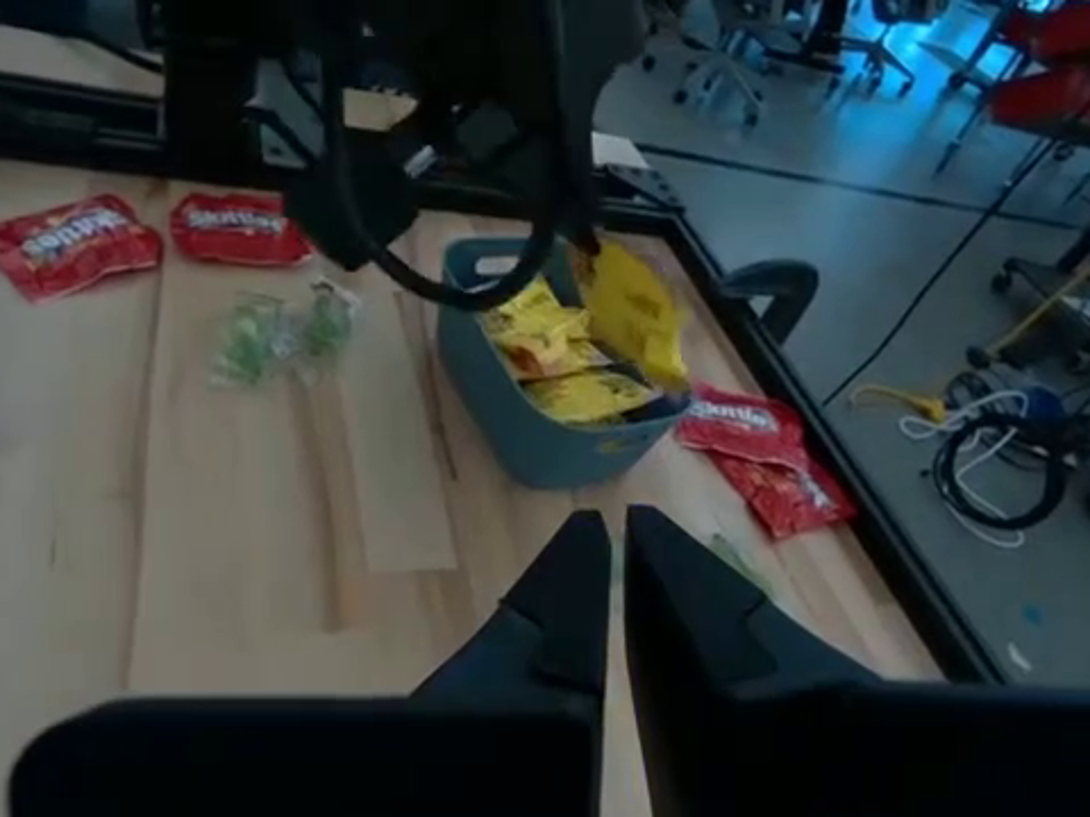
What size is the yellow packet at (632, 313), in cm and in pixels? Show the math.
Real size ≈ 6.3 cm
Edge pixels: (612, 241), (652, 380)
Size in pixels = sqrt((652 - 612)^2 + (380 - 241)^2) = 145 px
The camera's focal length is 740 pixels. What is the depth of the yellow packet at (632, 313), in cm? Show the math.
Depth = focal length * real size / size in pixels = 740 * 6.3 / 145 = 32.2 cm
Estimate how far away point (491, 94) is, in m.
0.26
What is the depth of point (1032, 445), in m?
2.16
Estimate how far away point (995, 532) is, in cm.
192.1
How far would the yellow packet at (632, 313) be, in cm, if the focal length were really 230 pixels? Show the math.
Depth = focal length * real size / size in pixels = 230 * 6.3 / 145 = 10.0 cm
